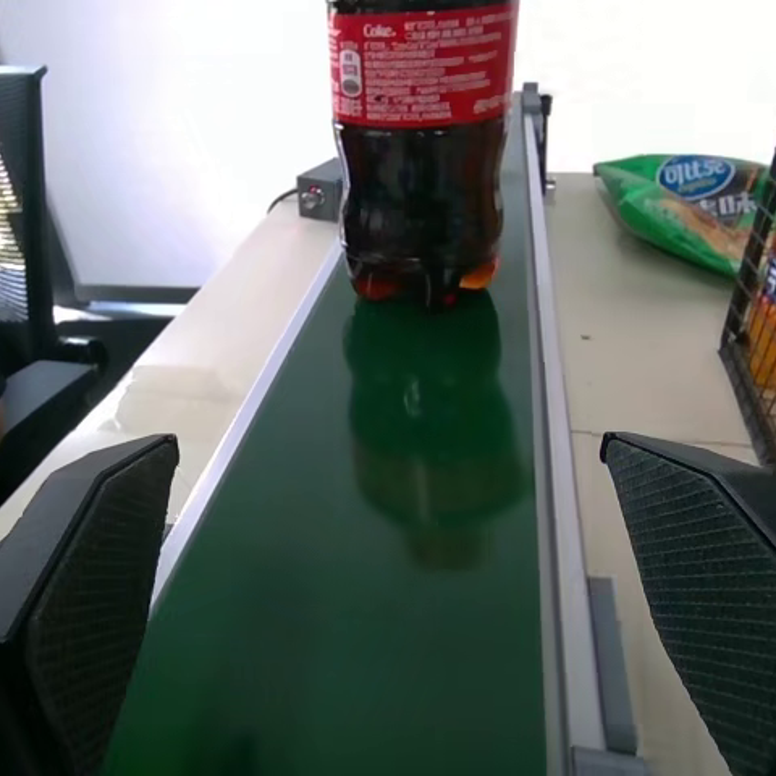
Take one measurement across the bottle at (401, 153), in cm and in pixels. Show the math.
True size ≈ 5.2 cm
Edges: (338, 153), (503, 153)
Size in pixels = 503 − 338 = 165 px
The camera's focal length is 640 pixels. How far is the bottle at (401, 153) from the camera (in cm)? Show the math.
Distance from the camera = focal length × true size ÷ size in pixels = 640 × 5.2 ÷ 165 = 20.2 cm
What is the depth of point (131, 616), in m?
0.079
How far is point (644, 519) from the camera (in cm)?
9.1
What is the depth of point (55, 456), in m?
0.325
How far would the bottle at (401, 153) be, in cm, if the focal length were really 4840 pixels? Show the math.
Distance from the camera = focal length × true size ÷ size in pixels = 4840 × 5.2 ÷ 165 = 152.5 cm
